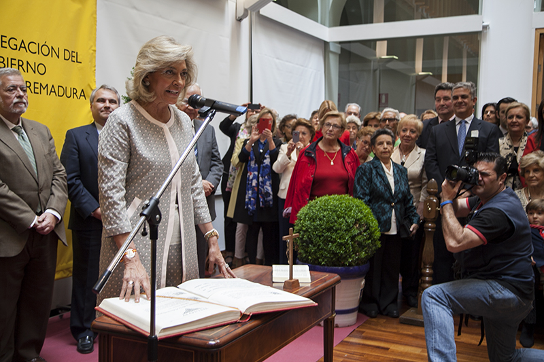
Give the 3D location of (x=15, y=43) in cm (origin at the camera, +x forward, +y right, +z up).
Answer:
(311, -172, 92)

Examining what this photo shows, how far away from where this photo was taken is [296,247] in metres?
3.48

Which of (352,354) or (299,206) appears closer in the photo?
(352,354)

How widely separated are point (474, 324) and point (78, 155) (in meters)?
3.17

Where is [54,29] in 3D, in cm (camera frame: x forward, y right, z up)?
(337, -158, 110)

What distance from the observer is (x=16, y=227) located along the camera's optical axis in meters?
2.48

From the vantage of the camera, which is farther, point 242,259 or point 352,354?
point 242,259

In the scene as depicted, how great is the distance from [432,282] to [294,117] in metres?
2.30

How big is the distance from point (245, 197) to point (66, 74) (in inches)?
75.0

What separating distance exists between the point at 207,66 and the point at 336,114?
2.02 metres

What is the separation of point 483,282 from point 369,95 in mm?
5439

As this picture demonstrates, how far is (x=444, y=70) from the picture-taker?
22.7 ft

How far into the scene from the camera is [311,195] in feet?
12.7

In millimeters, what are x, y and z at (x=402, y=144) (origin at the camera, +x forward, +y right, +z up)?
(4113, 1158, 325)

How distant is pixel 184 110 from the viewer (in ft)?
10.4

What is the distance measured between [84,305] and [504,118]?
383 centimetres

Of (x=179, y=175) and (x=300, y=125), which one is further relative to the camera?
(x=300, y=125)

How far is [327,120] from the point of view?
3.91 m

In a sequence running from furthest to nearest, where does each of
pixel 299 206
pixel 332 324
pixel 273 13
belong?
pixel 273 13 → pixel 299 206 → pixel 332 324

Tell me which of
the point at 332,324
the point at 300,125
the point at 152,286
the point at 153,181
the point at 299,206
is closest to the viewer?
the point at 152,286

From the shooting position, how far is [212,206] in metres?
3.71

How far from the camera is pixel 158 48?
63.3 inches

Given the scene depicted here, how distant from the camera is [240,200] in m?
4.57
